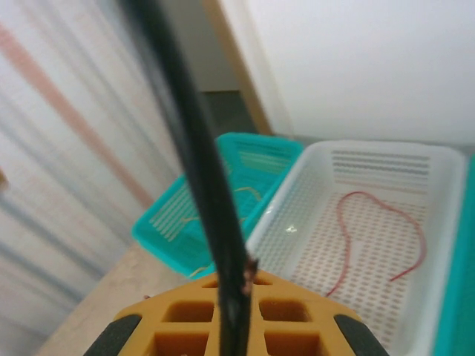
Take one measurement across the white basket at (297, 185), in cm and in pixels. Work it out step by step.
True size ~ 28.9 cm
Edges: (292, 169), (446, 267)
Size in pixels = sqrt((446 - 292)**2 + (267 - 169)**2) = 183 px
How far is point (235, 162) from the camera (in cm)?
78.7
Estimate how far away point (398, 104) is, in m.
0.546
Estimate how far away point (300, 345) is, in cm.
6.0
